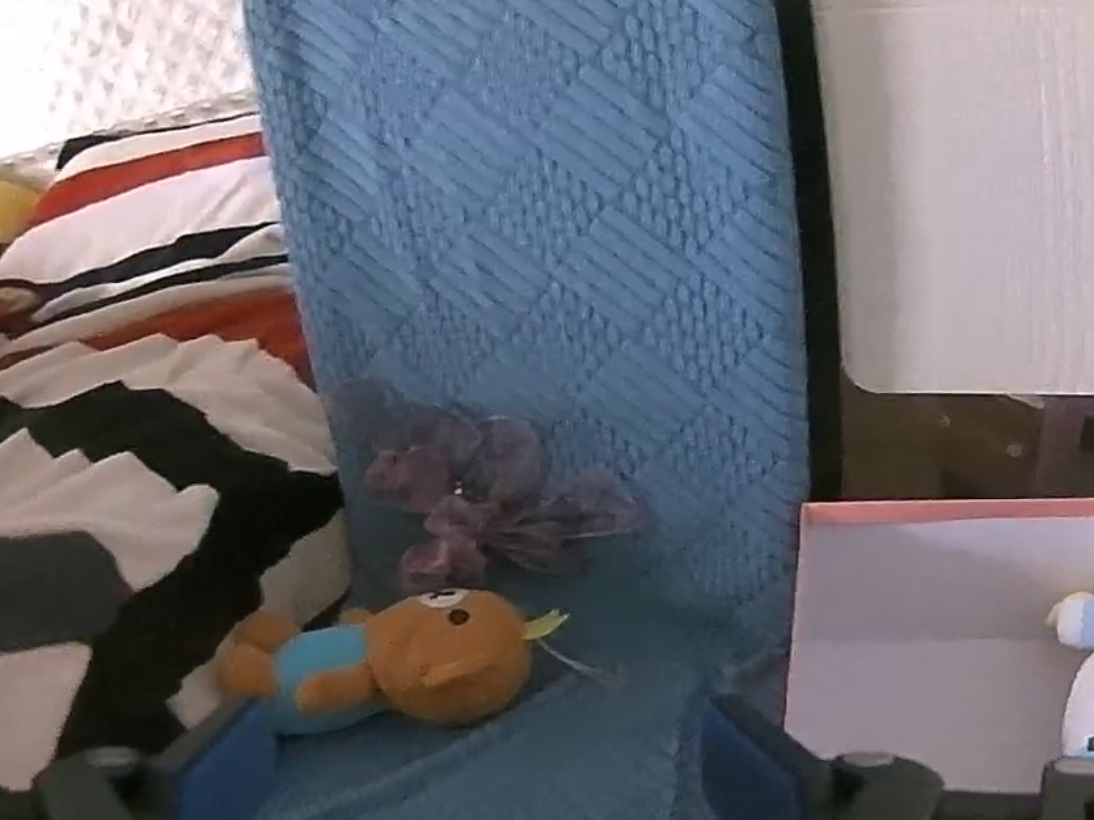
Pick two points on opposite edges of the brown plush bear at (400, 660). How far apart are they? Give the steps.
Actual size: about 21.1 cm
Edges: (217, 670), (530, 654)
Size in pixels = sqrt((530 - 217)^2 + (670 - 654)^2) = 313 px
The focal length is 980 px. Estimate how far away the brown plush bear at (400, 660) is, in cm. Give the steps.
Depth = focal length * actual size / size in pixels = 980 * 21.1 / 313 = 66.1 cm
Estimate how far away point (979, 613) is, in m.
0.58
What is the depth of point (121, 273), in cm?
106.3
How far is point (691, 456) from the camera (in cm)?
60.6
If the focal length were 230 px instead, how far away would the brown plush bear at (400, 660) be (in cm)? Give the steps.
Depth = focal length * actual size / size in pixels = 230 * 21.1 / 313 = 15.5 cm
